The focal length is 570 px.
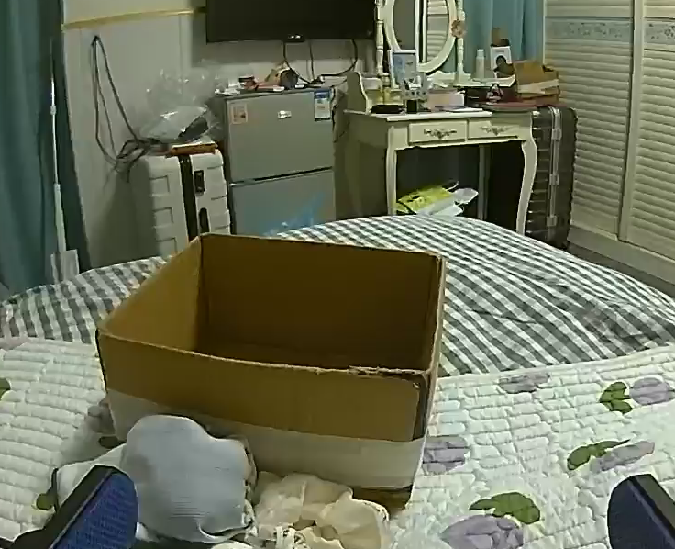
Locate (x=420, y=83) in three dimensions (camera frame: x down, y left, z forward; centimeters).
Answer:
(-82.0, -34.5, 230.7)

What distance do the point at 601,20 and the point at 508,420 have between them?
8.279ft

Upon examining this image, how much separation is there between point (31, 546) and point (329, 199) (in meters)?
2.039

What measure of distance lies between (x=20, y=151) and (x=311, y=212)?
117.3cm

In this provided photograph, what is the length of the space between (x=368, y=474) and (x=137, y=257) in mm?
2024

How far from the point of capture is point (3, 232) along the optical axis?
1.946 metres

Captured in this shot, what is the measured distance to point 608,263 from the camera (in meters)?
2.431

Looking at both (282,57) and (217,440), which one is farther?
(282,57)

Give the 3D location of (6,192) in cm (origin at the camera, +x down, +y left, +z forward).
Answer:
(-33.6, 129.7, 193.3)

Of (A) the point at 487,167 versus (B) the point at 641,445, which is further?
(A) the point at 487,167

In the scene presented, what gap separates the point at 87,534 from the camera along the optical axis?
0.082m

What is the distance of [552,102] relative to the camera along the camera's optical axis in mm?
2339

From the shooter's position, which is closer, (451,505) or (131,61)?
(451,505)

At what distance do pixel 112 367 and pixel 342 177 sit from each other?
1957mm

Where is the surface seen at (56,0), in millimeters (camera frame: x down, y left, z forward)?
(-1042, 1072, 1772)

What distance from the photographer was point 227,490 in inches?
11.66

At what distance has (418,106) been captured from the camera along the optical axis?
7.253 ft

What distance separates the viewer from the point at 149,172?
174.1cm

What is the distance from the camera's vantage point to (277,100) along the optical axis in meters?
1.895

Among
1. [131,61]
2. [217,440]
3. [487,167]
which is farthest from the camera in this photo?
[487,167]

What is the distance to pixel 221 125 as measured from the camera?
6.089ft

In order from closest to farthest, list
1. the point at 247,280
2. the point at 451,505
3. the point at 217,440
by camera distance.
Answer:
the point at 217,440 → the point at 451,505 → the point at 247,280

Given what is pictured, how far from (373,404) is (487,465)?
0.124m
